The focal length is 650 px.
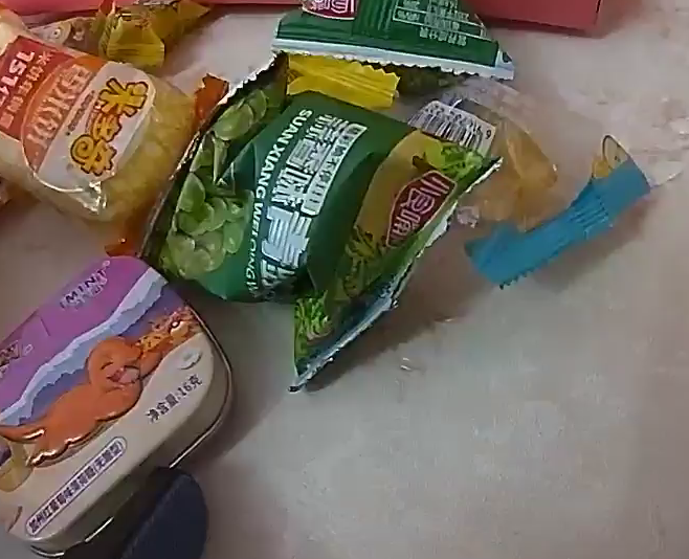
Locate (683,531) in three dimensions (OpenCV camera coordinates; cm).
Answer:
(5.9, 4.6, 9.7)

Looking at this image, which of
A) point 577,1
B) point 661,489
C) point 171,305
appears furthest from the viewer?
point 577,1

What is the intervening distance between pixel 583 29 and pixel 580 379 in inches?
4.57

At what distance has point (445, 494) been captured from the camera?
11.1cm

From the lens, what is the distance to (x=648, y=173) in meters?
0.146

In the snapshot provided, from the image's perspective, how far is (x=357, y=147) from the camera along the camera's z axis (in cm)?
10.6

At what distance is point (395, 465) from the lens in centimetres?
11.5

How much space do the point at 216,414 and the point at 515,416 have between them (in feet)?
0.185

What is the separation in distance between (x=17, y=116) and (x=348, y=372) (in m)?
0.103

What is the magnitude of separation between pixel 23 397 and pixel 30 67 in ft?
0.271

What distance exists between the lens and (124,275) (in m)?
0.130

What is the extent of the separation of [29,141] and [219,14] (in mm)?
99

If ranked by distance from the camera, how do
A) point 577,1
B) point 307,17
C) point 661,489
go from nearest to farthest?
1. point 661,489
2. point 307,17
3. point 577,1

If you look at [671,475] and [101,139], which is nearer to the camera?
[671,475]

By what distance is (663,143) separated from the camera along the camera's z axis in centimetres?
15.1

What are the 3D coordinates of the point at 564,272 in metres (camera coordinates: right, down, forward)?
(0.047, -0.002, 0.133)

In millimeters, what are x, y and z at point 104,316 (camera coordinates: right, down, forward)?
(-49, 7, 124)

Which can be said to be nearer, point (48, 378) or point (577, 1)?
point (48, 378)

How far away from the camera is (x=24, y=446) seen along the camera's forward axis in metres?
0.111

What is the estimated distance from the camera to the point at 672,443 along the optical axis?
107mm

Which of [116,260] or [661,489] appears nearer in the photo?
[661,489]

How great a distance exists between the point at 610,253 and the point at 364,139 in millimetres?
65

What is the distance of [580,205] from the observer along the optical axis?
4.66 inches
